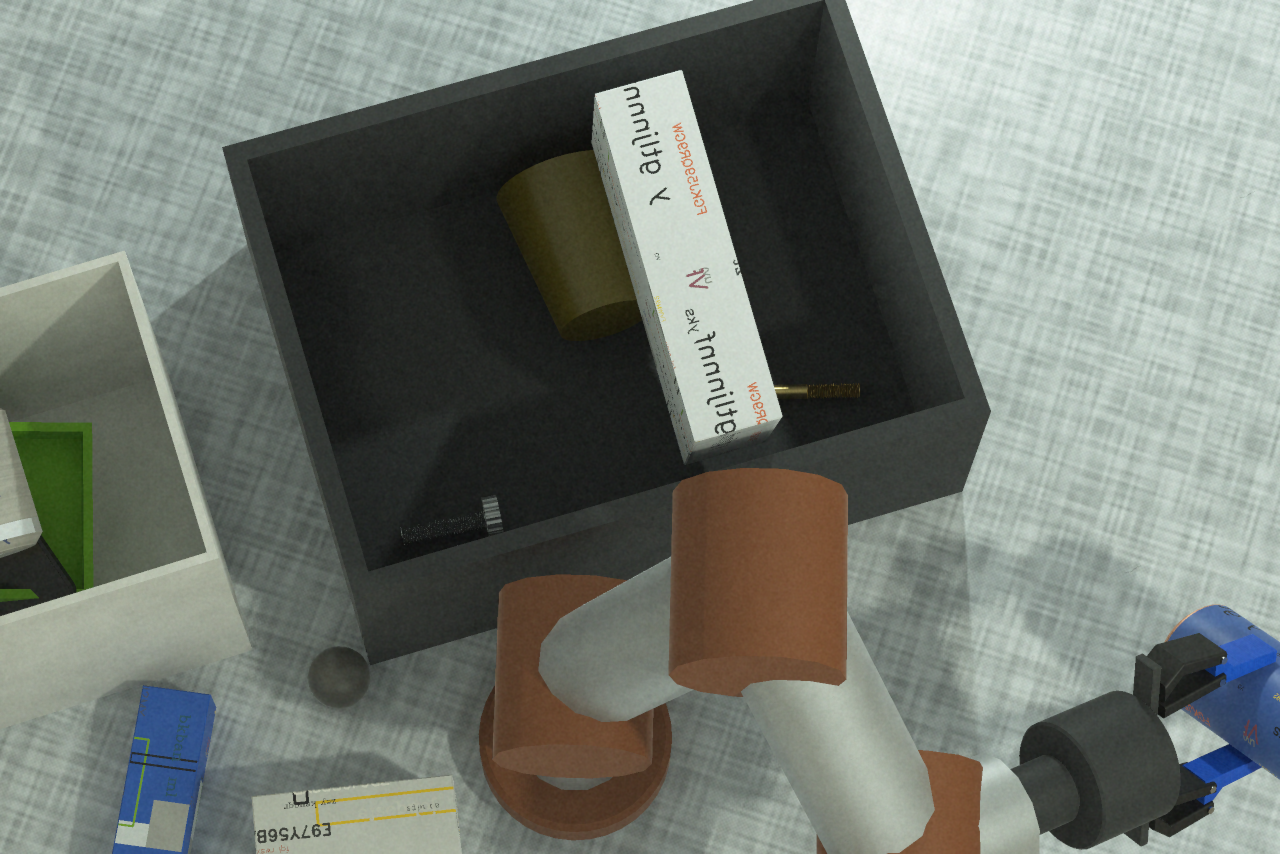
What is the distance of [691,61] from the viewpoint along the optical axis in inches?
88.24

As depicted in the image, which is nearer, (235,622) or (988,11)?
(235,622)

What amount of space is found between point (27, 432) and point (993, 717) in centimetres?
63.5

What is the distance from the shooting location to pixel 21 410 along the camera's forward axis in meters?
2.282

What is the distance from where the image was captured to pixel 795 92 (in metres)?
2.346

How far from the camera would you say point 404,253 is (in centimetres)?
233.5

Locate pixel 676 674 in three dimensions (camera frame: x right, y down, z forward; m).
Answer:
(0.019, 0.129, 1.834)

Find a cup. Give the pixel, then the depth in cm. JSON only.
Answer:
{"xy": [571, 245], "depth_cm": 225.4}

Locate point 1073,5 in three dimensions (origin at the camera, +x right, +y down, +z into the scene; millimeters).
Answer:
(295, -287, 2400)

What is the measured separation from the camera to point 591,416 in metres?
2.302

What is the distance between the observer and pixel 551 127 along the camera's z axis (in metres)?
2.274

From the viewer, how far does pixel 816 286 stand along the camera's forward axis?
233.2 centimetres

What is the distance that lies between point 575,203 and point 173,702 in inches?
16.00

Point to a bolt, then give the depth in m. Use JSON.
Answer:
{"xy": [816, 391], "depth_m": 2.299}

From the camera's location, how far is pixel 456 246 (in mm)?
2337

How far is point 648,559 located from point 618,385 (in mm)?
146

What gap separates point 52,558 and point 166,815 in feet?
0.575

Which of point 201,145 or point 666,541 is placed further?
point 201,145
